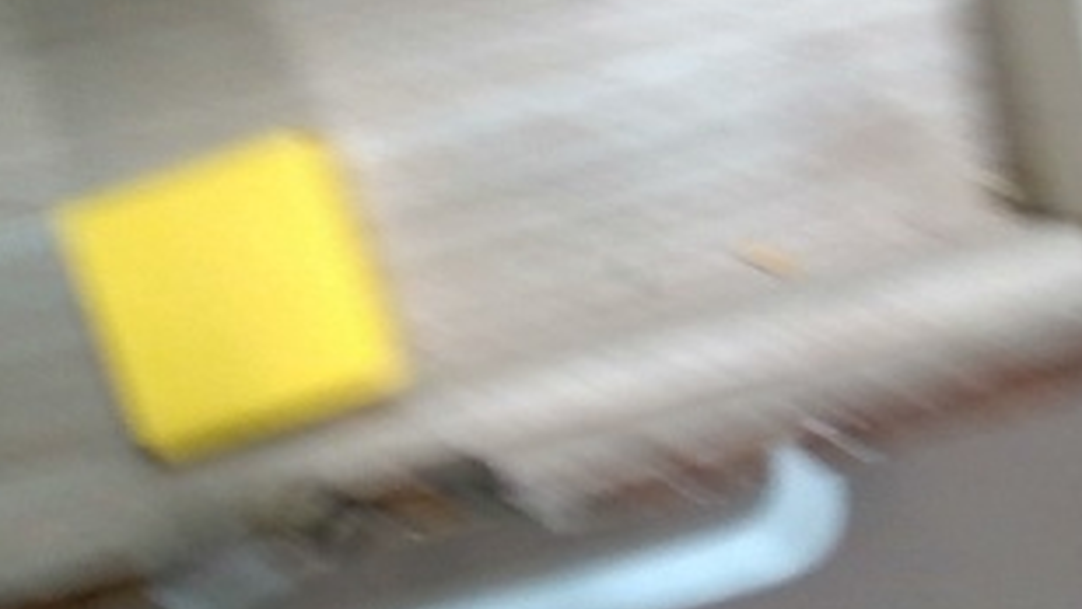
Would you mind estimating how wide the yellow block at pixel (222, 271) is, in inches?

2in

